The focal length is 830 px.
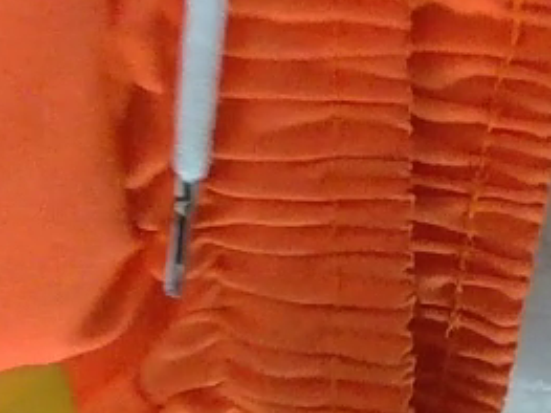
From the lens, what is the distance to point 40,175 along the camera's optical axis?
0.376 feet

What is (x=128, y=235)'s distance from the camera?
11.7 centimetres

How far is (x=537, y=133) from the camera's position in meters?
0.105

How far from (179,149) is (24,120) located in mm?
23

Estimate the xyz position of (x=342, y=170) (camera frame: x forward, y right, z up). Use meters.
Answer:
(0.103, 0.009, 0.005)

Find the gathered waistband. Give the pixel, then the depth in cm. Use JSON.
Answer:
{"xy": [388, 118], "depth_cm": 10.1}

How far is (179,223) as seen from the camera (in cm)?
11.1

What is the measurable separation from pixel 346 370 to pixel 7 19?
0.064 m

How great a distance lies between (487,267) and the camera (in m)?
0.111

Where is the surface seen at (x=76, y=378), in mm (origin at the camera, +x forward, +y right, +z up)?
(128, -29, -25)

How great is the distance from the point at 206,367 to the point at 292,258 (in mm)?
22

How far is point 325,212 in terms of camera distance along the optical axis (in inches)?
4.12

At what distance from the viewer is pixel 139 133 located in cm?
11.3

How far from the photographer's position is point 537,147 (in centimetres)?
10.6
